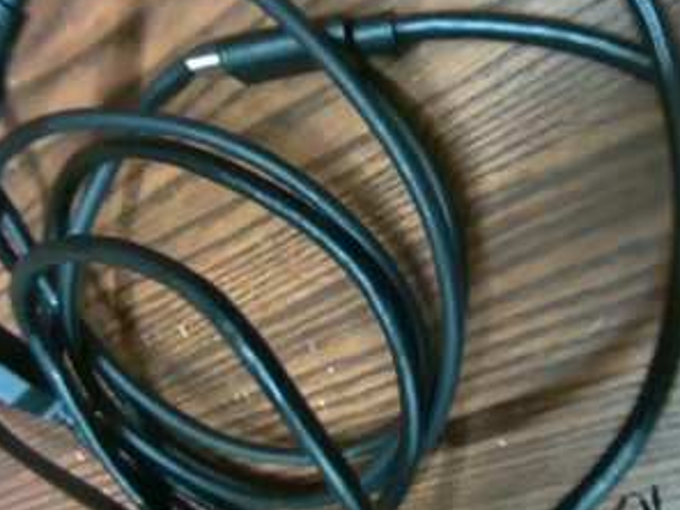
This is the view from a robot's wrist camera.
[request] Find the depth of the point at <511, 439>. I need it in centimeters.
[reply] About 14.5 centimeters.
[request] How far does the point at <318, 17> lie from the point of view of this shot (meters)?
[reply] The camera is 0.126 meters from the point at <318, 17>.
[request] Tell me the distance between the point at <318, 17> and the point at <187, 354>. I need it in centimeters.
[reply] Around 9.2 centimeters.
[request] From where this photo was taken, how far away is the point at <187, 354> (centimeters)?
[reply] Close to 18.5 centimeters.
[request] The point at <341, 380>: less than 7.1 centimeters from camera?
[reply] No
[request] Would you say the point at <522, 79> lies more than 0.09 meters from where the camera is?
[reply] Yes
